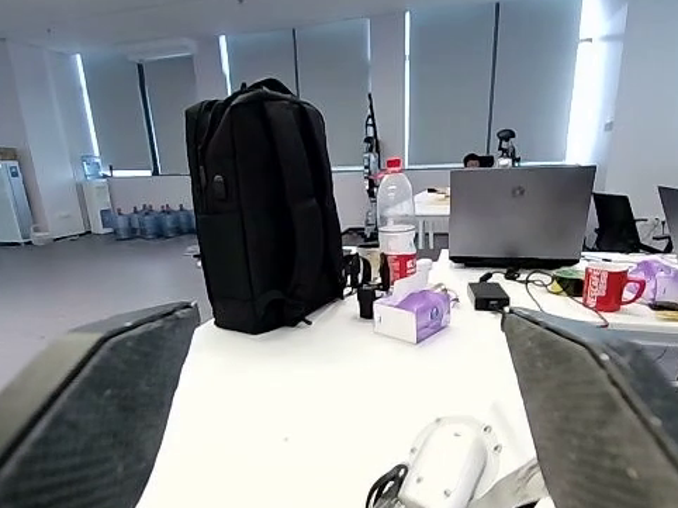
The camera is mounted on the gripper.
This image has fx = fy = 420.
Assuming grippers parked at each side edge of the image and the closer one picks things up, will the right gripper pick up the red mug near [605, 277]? yes
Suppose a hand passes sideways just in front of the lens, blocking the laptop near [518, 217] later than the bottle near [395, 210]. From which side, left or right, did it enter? left
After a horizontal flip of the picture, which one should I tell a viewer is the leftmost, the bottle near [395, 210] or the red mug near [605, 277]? the red mug
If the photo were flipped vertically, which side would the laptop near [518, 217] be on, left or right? right
